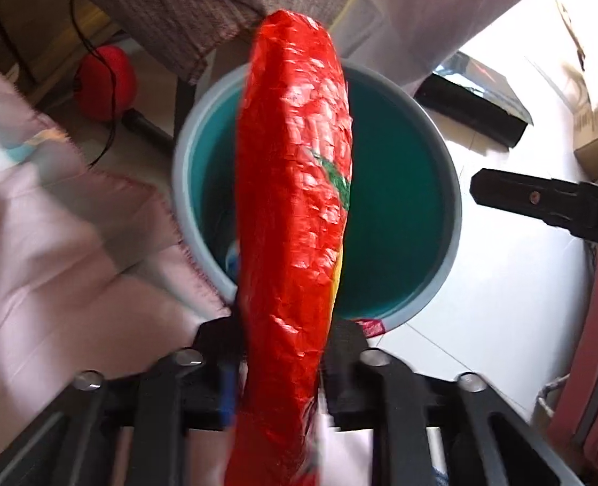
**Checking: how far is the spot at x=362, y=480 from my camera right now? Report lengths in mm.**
130 mm

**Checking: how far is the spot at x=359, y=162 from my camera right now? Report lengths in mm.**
350 mm

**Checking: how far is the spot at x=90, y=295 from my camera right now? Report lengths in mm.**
118 mm

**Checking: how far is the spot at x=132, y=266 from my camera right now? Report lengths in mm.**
136 mm

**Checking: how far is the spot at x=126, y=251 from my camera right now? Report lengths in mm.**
131 mm

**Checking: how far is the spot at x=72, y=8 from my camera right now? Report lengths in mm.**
247 mm

